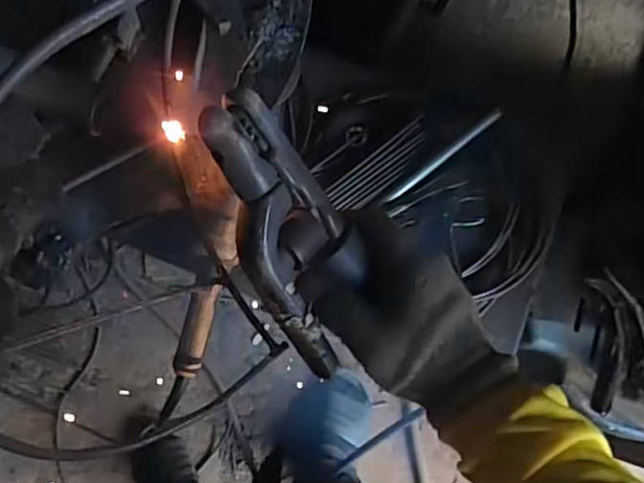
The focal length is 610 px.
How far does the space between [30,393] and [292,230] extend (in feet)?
3.361

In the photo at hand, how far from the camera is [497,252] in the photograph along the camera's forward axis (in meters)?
0.713

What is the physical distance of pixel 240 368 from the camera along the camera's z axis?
1211 mm

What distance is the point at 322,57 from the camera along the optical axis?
2.368ft

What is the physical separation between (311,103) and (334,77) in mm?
42

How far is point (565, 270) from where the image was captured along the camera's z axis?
83.9cm

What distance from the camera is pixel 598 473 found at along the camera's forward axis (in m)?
0.334

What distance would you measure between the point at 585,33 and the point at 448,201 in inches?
35.38

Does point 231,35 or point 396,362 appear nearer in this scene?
point 396,362

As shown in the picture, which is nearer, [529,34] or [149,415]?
[149,415]

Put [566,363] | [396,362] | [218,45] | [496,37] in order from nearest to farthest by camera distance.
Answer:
[396,362]
[218,45]
[566,363]
[496,37]

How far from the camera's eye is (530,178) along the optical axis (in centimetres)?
74.2

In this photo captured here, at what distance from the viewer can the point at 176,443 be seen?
45.27 inches

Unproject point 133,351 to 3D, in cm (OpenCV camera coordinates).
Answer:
(-37.2, 21.6, 118.7)

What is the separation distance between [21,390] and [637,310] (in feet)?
3.507

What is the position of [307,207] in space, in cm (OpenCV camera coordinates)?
(-0.9, -2.0, 36.0)

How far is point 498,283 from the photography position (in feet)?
2.362

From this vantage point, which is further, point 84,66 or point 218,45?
point 218,45

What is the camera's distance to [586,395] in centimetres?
82.7

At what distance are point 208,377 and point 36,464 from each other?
0.366 meters

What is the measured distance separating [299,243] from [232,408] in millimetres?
918

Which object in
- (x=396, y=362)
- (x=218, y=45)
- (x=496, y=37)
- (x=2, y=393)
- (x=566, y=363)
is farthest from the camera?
(x=496, y=37)

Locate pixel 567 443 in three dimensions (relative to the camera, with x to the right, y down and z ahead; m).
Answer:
(0.131, 0.108, 0.341)
